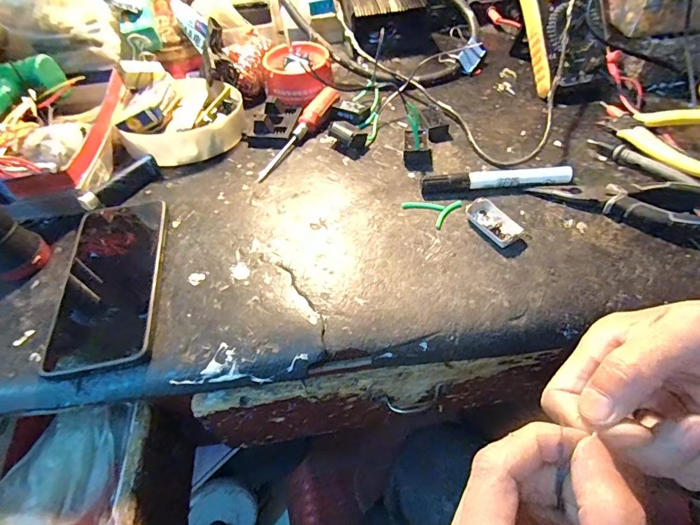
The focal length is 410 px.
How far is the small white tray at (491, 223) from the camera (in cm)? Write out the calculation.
Edges: (470, 204), (515, 241)
Real span parallel to the image plane ≈ 5.1 cm
Apparent span = √((515 - 470)² + (241 - 204)²) = 58 px
Depth = focal length · real span / apparent span = 410 · 5.1 / 58 = 36.1 cm
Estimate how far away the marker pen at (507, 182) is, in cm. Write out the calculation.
Edges: (421, 188), (573, 173)
Real span parallel to the image plane ≈ 14.5 cm
Apparent span = √((573 - 421)² + (188 - 173)²) = 153 px
Depth = focal length · real span / apparent span = 410 · 14.5 / 153 = 38.9 cm
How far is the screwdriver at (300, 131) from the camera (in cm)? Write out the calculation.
Edges: (338, 91), (256, 180)
Real span parallel to the image plane ≈ 13.2 cm
Apparent span = √((338 - 256)² + (180 - 91)²) = 121 px
Depth = focal length · real span / apparent span = 410 · 13.2 / 121 = 44.7 cm
